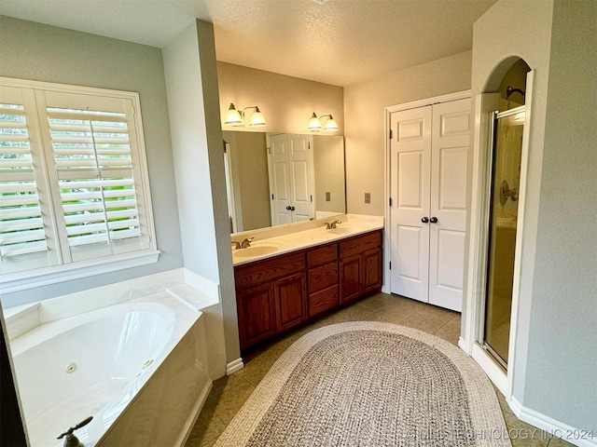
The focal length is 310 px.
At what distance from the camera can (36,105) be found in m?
1.97

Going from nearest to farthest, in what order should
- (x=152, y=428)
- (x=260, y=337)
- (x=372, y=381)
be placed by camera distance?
1. (x=152, y=428)
2. (x=372, y=381)
3. (x=260, y=337)

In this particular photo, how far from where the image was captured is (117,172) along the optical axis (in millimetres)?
2277

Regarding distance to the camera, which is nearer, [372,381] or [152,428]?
[152,428]

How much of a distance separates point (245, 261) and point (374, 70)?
231 cm

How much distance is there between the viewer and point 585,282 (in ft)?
5.10

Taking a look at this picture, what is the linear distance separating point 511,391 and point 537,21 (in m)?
2.08

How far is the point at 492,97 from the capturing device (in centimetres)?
210

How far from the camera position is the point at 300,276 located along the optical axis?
2846 mm

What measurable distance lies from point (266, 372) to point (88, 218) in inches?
66.7

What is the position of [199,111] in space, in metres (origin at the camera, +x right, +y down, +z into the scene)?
(-0.67, -0.76, 2.10)

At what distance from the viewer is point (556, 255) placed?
162cm

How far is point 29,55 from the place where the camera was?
6.34 feet

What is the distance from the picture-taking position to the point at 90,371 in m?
2.04

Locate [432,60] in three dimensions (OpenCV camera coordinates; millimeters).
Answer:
(1274, -1558, 2973)

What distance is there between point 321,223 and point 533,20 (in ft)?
8.19

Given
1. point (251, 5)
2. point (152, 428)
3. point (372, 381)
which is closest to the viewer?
point (152, 428)

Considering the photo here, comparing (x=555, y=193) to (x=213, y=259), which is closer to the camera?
(x=555, y=193)

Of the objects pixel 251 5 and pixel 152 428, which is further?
pixel 251 5

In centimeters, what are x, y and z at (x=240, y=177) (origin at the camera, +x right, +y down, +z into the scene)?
(-55, -43, 293)

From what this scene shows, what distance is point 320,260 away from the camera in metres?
2.99

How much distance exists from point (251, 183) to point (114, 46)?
147 centimetres

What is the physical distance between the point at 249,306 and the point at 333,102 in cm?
253
